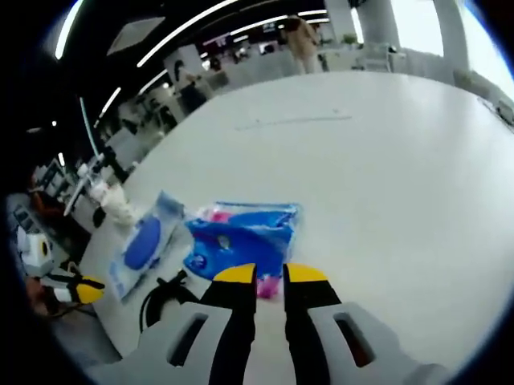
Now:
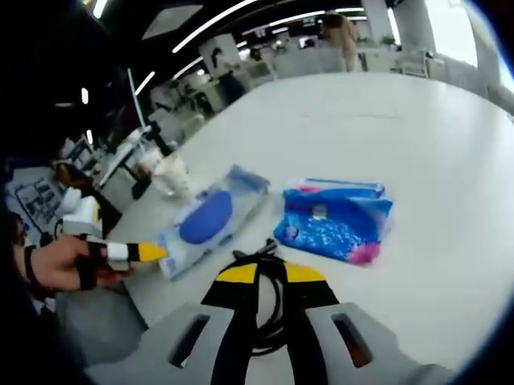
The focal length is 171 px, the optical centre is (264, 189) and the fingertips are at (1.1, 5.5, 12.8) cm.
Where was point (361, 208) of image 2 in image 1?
[260, 237]
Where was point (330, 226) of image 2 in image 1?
[233, 255]
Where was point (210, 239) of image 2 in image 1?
[144, 265]
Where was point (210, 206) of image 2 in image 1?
[144, 233]
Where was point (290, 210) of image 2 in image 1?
[198, 240]
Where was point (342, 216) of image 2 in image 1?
[243, 245]
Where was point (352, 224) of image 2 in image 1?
[254, 252]
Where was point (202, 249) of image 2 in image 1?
[139, 274]
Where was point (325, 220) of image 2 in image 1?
[228, 250]
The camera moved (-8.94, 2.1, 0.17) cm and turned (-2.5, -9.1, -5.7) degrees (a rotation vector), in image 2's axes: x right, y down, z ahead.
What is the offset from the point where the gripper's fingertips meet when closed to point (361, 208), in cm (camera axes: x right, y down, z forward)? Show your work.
In image 1: (260, 237)
Lens distortion: too large to triangulate
Depth by eye ~ 16.8 cm
Right of the camera ~ 10.8 cm
Down from the camera ~ 2.2 cm
From the fingertips = (right, down, depth) - fingertips = (10.8, 2.2, 16.8) - (1.1, 5.5, 12.8) = (9.7, -3.3, 4.0) cm
Between the fingers? no
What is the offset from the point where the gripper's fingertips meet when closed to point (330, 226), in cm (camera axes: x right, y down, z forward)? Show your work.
In image 1: (233, 255)
Lens distortion: too large to triangulate
Depth by eye ~ 18.3 cm
Right of the camera ~ 7.6 cm
Down from the camera ~ 4.3 cm
From the fingertips = (right, down, depth) - fingertips = (7.6, 4.3, 18.3) - (1.1, 5.5, 12.8) = (6.5, -1.2, 5.5) cm
Between the fingers? no
